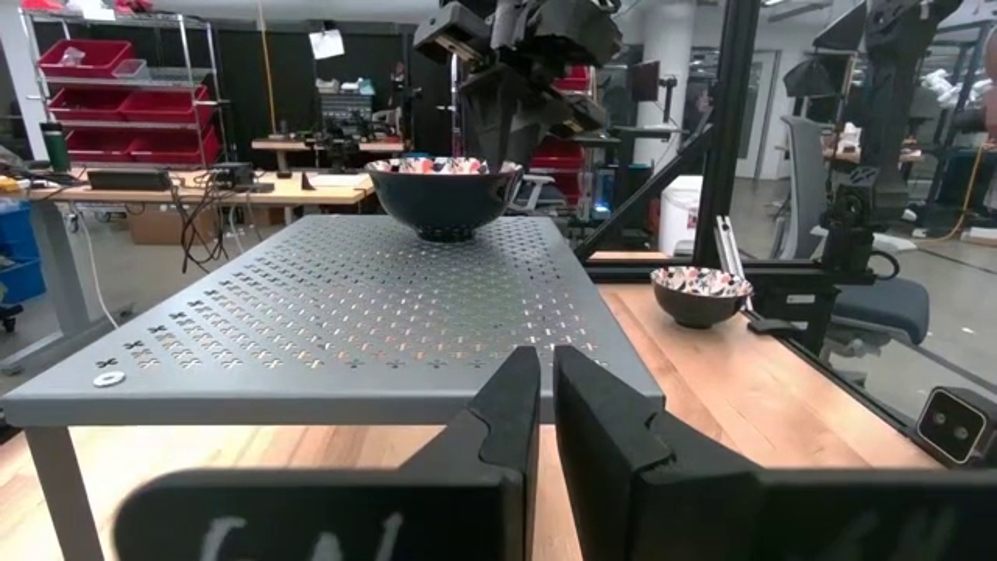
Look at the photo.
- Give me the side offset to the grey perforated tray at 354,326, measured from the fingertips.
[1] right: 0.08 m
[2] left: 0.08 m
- 2
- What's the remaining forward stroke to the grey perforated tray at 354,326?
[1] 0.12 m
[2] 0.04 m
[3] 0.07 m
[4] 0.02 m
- 1
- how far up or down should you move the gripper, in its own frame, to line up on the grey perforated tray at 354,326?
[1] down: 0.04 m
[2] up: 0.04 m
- 1
